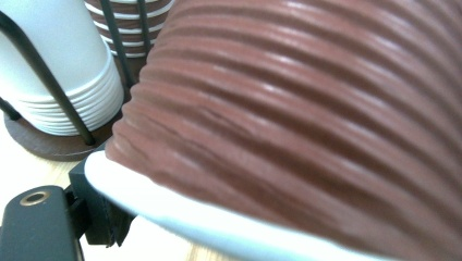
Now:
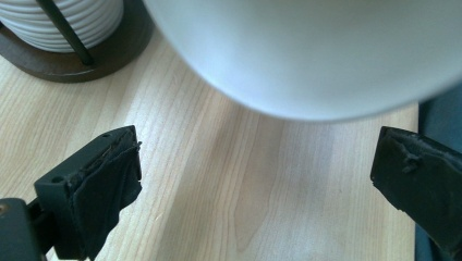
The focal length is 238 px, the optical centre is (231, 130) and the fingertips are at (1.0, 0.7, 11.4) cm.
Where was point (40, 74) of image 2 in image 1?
[47, 155]
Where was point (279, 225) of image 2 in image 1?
out of view
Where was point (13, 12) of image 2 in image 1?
[36, 108]
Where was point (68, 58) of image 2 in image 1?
[72, 140]
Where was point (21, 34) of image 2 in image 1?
[37, 123]
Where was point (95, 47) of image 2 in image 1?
[96, 129]
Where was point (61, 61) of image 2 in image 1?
[67, 143]
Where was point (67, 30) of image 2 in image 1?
[75, 118]
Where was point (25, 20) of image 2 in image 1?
[44, 113]
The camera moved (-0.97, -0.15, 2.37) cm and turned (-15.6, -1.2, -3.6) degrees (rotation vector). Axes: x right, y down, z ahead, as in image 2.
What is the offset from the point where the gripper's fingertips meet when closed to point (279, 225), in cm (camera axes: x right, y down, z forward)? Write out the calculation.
Match in image 1: out of view, so can't triangulate
Depth ≈ 16.2 cm
Right of the camera = (x - centre x) * depth / focal length = (279 - 231) * 16.2 / 238 = 3.3 cm
Down from the camera = (y - centre y) * depth / focal length = (225 - 130) * 16.2 / 238 = 6.5 cm
From the fingertips = (right, down, depth) - fingertips = (3.3, 6.5, 16.2) - (1.0, 0.7, 11.4) = (2.3, 5.8, 4.8) cm
Would the fingertips close on that exact spot? no
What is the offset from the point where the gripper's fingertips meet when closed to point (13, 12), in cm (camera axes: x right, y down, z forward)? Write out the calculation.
Match in image 1: (36, 108)
Lens distortion: small, but the parallax is too slight for a reliable depth
Depth ≈ 12.6 cm
Right of the camera = (x - centre x) * depth / focal length = (13 - 231) * 12.6 / 238 = -11.5 cm
Down from the camera = (y - centre y) * depth / focal length = (12 - 130) * 12.6 / 238 = -6.2 cm
From the fingertips = (right, down, depth) - fingertips = (-11.5, -6.2, 12.6) - (1.0, 0.7, 11.4) = (-12.5, -6.9, 1.2) cm
Would the fingertips close on that exact spot? no
